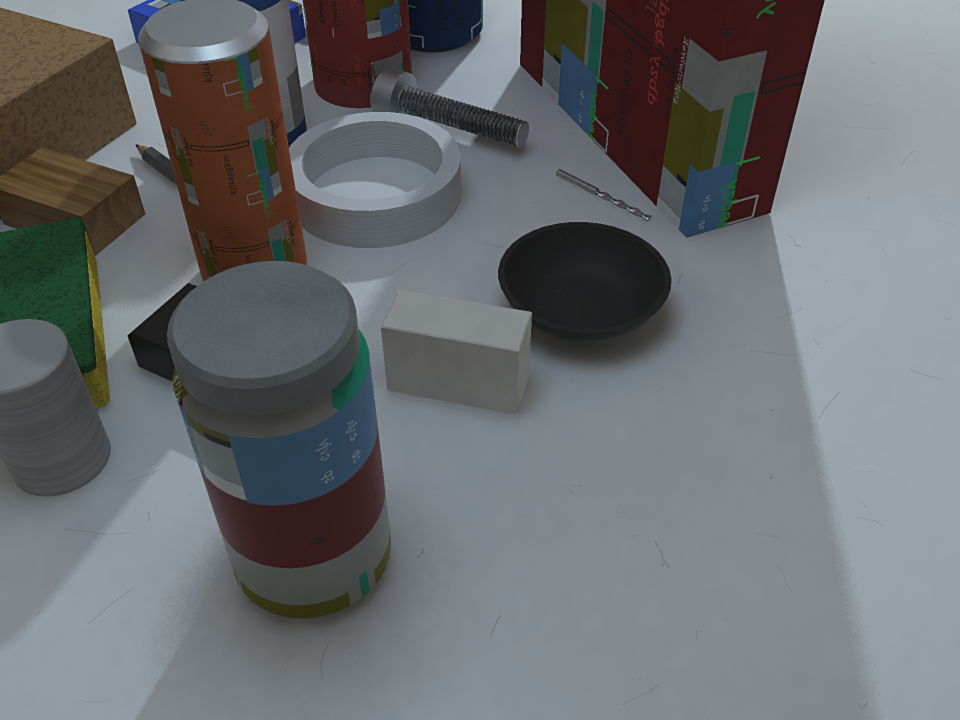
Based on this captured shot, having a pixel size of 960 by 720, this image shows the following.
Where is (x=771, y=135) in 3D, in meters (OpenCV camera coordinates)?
(0.146, -0.113, 0.488)

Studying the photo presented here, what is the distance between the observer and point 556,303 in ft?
1.55

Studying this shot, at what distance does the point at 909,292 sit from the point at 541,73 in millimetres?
267

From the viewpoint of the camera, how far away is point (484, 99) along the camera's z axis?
61.5 cm

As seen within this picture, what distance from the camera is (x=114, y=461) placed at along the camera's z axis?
408 millimetres

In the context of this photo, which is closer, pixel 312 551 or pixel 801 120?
pixel 312 551

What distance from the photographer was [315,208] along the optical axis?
50.1cm

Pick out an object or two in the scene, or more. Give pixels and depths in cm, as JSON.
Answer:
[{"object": "block", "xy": [70, 196], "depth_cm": 49.9}]

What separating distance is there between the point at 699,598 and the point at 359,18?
385 millimetres

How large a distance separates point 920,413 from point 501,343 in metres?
0.19

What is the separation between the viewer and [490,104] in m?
0.61

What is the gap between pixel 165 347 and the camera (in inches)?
16.71

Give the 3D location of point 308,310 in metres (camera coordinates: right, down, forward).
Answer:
(-0.051, -0.015, 0.287)

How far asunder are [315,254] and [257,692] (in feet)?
0.79

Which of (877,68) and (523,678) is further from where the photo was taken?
(877,68)

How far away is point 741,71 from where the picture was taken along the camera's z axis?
17.78 inches

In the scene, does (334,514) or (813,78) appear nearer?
(334,514)

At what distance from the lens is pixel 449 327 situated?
1.336 feet
